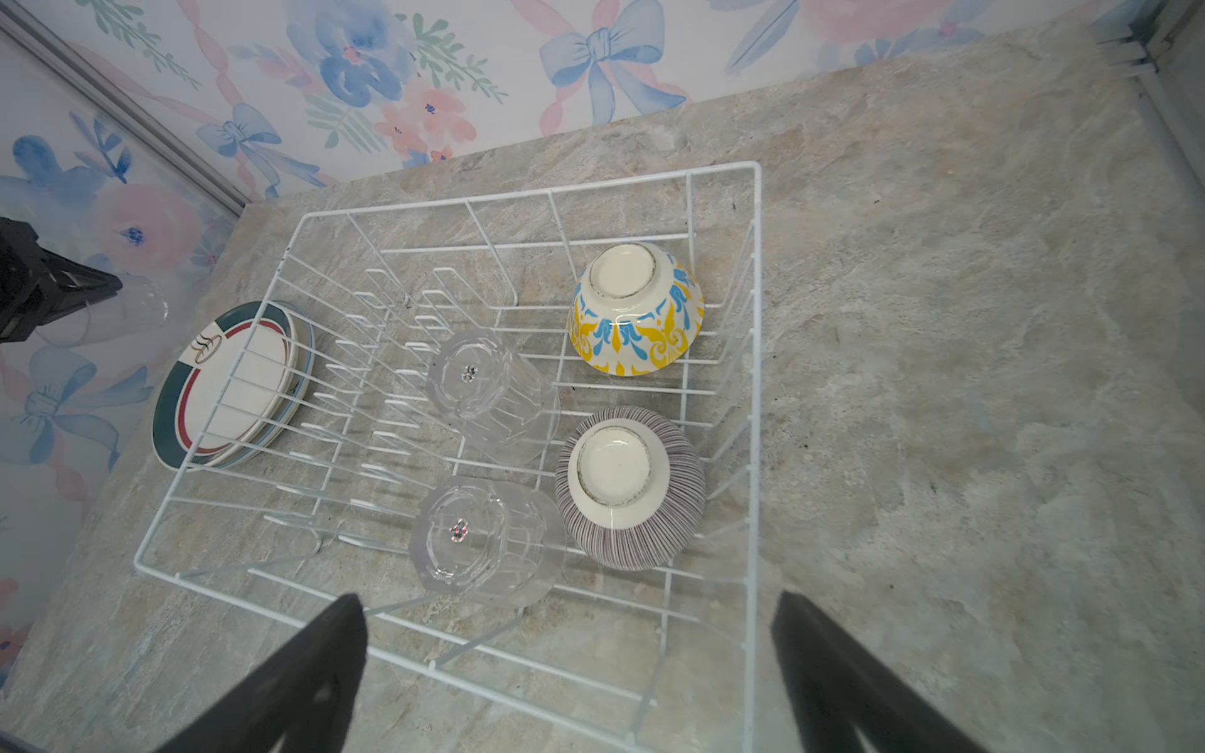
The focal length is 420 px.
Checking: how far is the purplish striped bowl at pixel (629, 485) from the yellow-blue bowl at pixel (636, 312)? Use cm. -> 12.7 cm
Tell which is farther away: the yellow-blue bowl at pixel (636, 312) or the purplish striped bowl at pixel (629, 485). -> the yellow-blue bowl
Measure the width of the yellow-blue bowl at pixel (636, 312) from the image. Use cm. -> 10.5 cm
